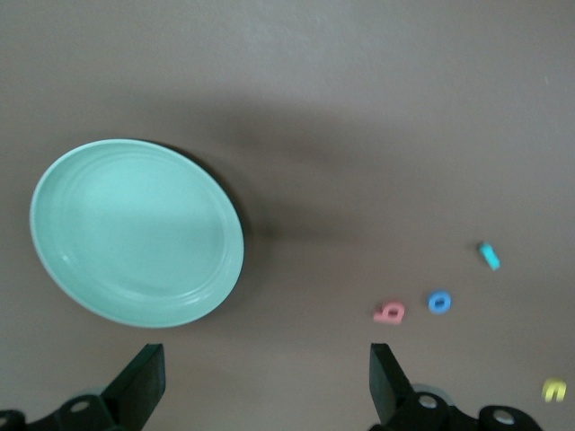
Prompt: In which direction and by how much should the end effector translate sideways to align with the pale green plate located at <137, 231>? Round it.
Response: Left by 14 cm.

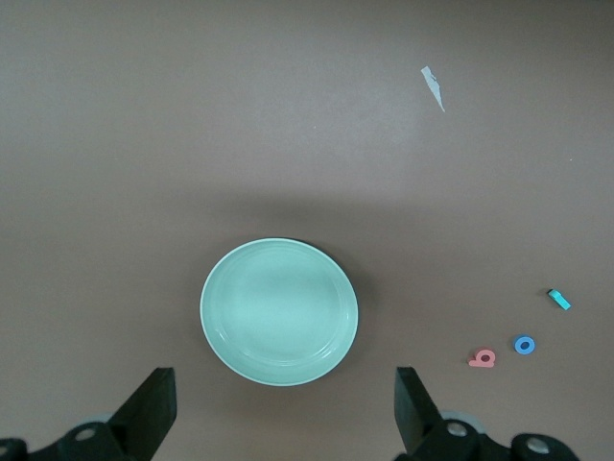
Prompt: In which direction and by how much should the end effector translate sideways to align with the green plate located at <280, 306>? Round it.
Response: Left by 3 cm.

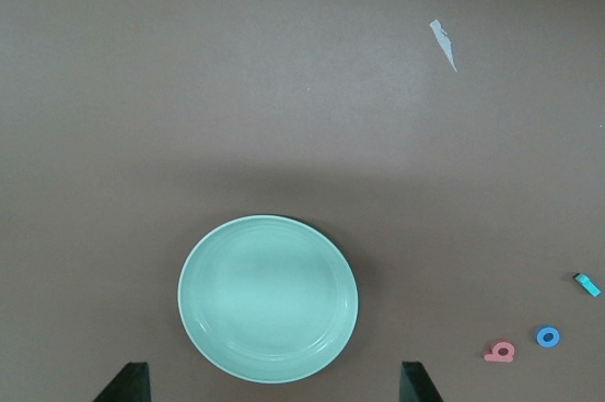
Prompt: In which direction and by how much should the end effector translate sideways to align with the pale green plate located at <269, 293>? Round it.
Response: Left by 3 cm.

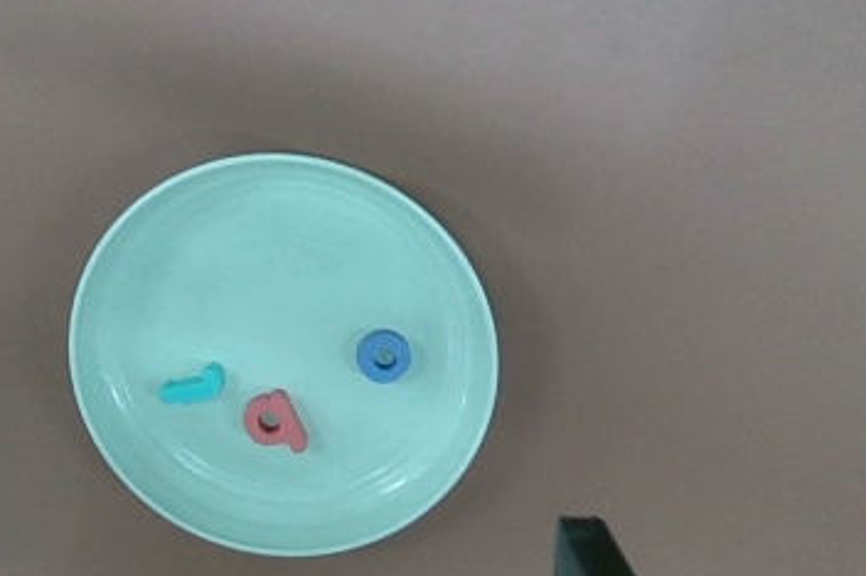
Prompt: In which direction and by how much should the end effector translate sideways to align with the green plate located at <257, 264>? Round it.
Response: Left by 3 cm.

